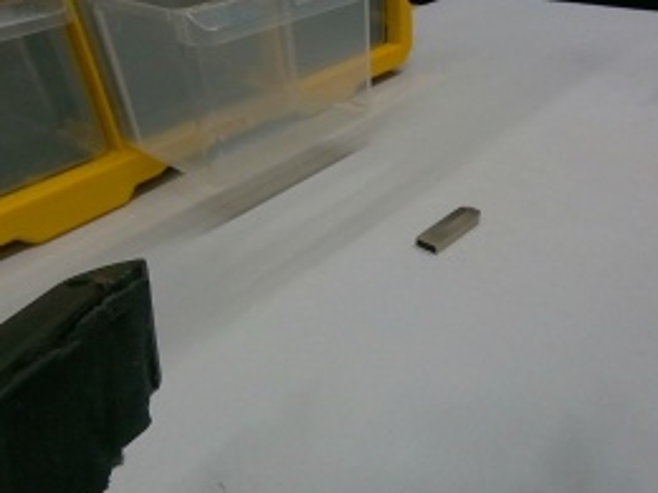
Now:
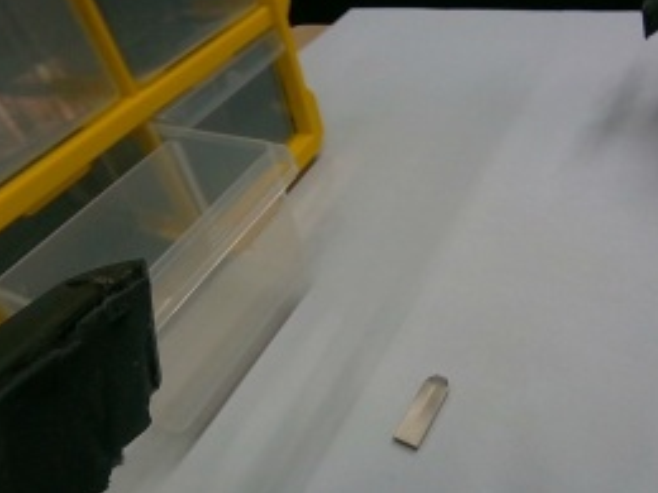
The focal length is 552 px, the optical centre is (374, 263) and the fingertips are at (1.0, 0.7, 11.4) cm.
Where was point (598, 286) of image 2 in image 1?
[649, 181]
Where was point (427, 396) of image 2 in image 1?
[457, 219]
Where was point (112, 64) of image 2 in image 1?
out of view
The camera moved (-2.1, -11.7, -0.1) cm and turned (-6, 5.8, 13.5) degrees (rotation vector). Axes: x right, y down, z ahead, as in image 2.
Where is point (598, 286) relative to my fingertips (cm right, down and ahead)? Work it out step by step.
In image 1: (649, 181)
Lens distortion: small
Without the rotation = (649, 181) rotated by (6, -5.8, -13.5) degrees = (557, 71)
Shift in y = 71 - 286 = -215 px
Pixels from centre = 71 - 263 = -192 px
Depth = (focal length × move down - pixels from centre × move ahead) / shift = (552 × (-11.7) - (-192) × (-0.1)) / (-215) = (-6458.4 - 19.2) / (-215) = -6477.6 / (-215) = 30.1 cm
Right of the camera = (x - centre x) × depth / focal length = (598 - 374) × 30.1 / 552 = 12.2 cm
Down from the camera = (y - centre y) × depth / focal length = (286 - 263) × 30.1 / 552 = 1.3 cm
Offset = (right, down, depth) - fingertips = (12.2, 1.3, 30.1) - (1.0, 0.7, 11.4) = (11.2, 0.6, 18.7) cm
Between the fingers? no
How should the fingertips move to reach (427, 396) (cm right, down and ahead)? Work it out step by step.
In image 1: (457, 219)
Lens distortion: small
Without the rotation = (457, 219) rotated by (6, -5.8, -13.5) degrees = (382, 149)
Shift in y = 149 - 396 = -247 px
Pixels from centre = 149 - 263 = -114 px
Depth = (focal length × move down - pixels from centre × move ahead) / shift = (552 × (-11.7) - (-114) × (-0.1)) / (-247) = (-6458.4 - 11.4) / (-247) = -6469.8 / (-247) = 26.2 cm
Right of the camera = (x - centre x) × depth / focal length = (427 - 374) × 26.2 / 552 = 2.5 cm
Down from the camera = (y - centre y) × depth / focal length = (396 - 263) × 26.2 / 552 = 6.3 cm
Offset = (right, down, depth) - fingertips = (2.5, 6.3, 26.2) - (1.0, 0.7, 11.4) = (1.5, 5.6, 14.8) cm
Between the fingers? no
